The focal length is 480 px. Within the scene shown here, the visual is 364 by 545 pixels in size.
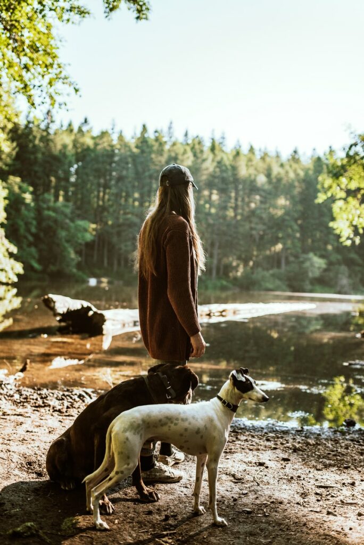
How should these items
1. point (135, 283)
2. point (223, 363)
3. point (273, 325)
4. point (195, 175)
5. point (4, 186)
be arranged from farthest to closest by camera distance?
point (195, 175)
point (135, 283)
point (4, 186)
point (273, 325)
point (223, 363)

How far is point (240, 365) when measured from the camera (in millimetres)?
11352

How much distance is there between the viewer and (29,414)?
6.28m

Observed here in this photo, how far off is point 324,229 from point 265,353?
202ft

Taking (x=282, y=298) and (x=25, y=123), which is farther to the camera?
(x=25, y=123)

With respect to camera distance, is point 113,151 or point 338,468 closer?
point 338,468

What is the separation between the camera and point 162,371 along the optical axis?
381 cm

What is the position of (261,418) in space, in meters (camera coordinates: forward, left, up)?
(7.32, -1.22, -2.24)

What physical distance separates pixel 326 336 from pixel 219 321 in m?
5.43

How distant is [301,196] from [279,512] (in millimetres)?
71006

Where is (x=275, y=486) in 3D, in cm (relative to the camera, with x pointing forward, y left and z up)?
(446, -87, -201)

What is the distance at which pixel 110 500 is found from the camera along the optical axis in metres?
3.88

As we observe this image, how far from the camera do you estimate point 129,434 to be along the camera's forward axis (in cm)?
325

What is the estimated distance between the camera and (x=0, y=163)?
43188mm

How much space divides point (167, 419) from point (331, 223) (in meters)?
19.2

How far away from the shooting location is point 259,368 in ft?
36.8

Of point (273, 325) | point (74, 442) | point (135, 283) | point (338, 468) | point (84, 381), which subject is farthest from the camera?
point (135, 283)

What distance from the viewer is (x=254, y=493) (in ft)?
13.9

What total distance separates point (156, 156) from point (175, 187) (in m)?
63.1

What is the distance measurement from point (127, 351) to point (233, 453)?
708 centimetres

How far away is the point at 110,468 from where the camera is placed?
136 inches

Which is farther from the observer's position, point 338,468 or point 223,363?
point 223,363

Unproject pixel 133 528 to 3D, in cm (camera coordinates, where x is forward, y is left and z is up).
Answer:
(343, 35, -184)
